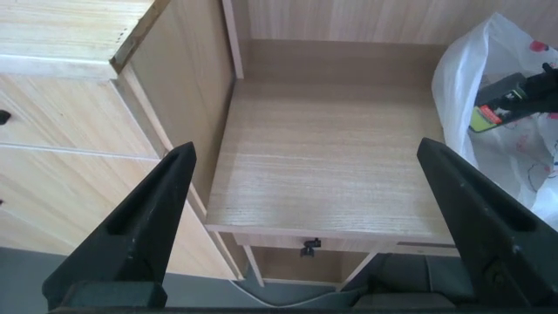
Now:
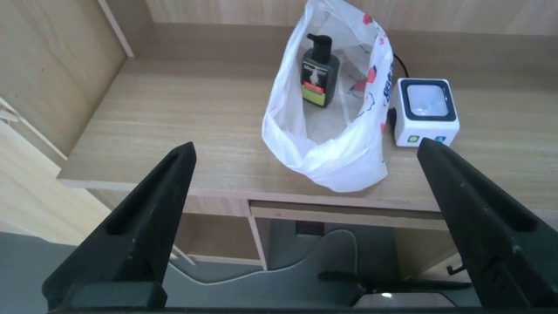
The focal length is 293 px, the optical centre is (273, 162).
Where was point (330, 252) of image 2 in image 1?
[402, 271]
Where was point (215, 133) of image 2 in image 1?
[365, 168]
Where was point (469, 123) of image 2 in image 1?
out of view
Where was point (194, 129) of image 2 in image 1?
[340, 163]
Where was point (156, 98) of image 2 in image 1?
[285, 126]
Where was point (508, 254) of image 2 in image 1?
on the gripper
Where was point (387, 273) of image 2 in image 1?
[463, 292]
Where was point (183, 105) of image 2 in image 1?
[318, 135]
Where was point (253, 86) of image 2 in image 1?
[385, 112]
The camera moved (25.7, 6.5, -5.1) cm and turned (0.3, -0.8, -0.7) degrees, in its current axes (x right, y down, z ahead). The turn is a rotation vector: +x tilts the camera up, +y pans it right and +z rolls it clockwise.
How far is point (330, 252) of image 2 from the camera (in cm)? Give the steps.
Match in image 1: (402, 271)
Lens distortion: small
Corrected for the turn = (402, 271) rotated by (-0.3, 0.8, 0.7) degrees = (406, 275)
Shift in x = 406 − 330 = 76 px
Pixels from centre = 406 − 273 = 133 px
Depth = (focal length × move right − pixels from centre × move ahead) / shift = (293 × 25.7 − 133 × (-5.1)) / 76 = (7530.1 − (-678.3)) / 76 = 8208.4 / 76 = 108.0 cm
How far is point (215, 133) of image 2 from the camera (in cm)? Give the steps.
Match in image 1: (365, 168)
Lens distortion: small
Corrected for the turn = (365, 168) rotated by (-0.3, 0.8, 0.7) degrees = (369, 171)
Shift in x = 369 − 215 = 154 px
Pixels from centre = 369 − 273 = 96 px
Depth = (focal length × move right − pixels from centre × move ahead) / shift = (293 × 25.7 − 96 × (-5.1)) / 154 = (7530.1 − (-489.6)) / 154 = 8019.7 / 154 = 52.1 cm
